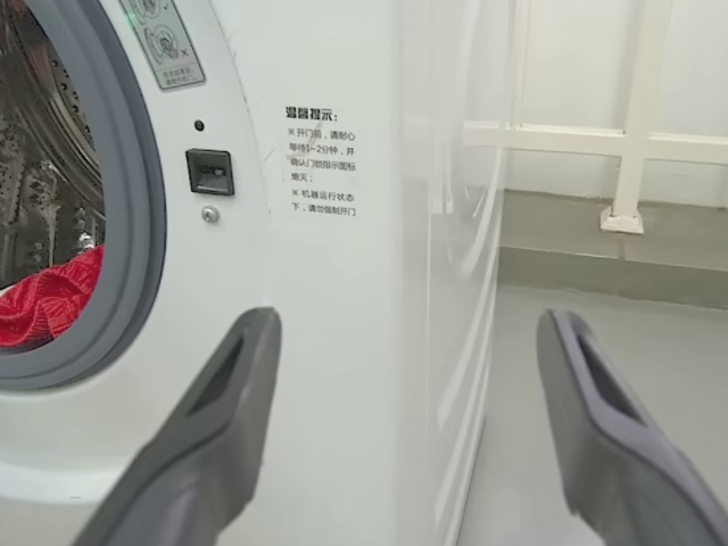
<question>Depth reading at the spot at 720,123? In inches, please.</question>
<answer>37.5</answer>
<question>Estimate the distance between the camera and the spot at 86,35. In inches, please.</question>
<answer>11.1</answer>
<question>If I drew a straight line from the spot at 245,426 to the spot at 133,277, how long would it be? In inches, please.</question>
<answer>10.9</answer>
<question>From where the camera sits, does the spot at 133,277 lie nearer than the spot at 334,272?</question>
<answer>no</answer>
